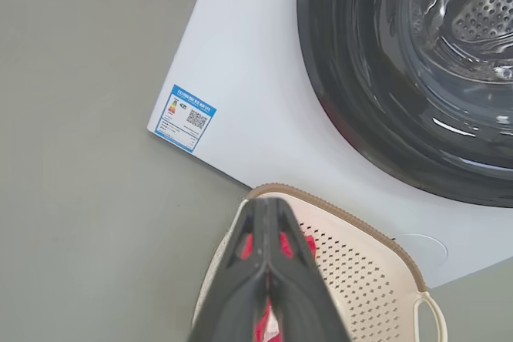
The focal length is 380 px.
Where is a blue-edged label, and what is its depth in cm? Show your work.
Pixel: (186, 115)
Edges: (164, 108), (204, 130)
Apparent span = sqrt((204 - 164)^2 + (130 - 108)^2) = 46 px
True span ≈ 6.8 cm
Depth = focal length * true span / apparent span = 380 * 6.8 / 46 = 56.2 cm
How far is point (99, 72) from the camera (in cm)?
64.6
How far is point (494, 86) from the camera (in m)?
0.441
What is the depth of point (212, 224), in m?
0.579
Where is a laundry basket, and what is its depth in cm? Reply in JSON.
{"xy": [368, 269], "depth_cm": 56.7}
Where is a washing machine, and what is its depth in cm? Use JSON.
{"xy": [471, 57], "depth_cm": 43.1}
